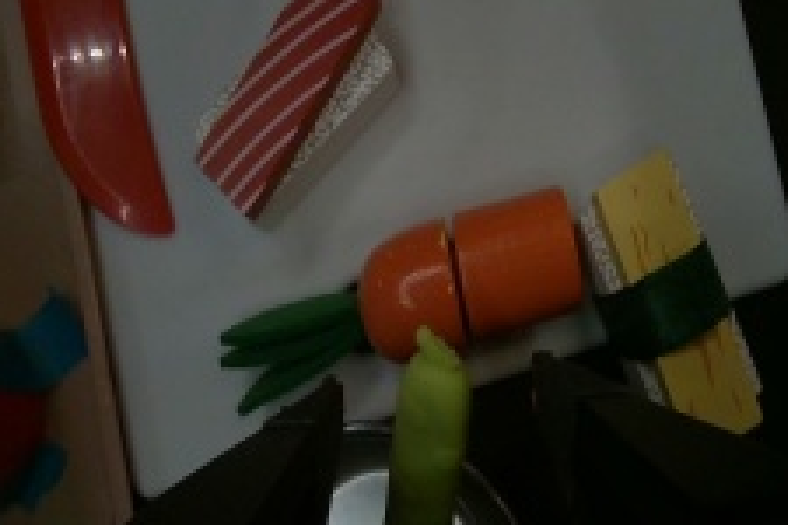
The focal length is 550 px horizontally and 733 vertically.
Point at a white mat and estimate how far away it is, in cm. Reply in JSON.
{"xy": [593, 12], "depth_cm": 22.6}
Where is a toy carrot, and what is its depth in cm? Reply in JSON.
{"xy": [509, 260], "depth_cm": 18.9}
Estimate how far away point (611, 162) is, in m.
0.224
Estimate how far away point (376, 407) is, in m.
0.227
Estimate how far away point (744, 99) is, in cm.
22.3
